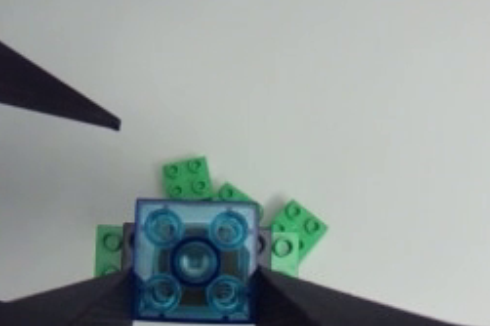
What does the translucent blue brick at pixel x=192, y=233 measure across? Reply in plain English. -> Close to 3.0 cm.
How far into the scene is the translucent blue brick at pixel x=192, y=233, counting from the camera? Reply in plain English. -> Depth: 10.9 cm.
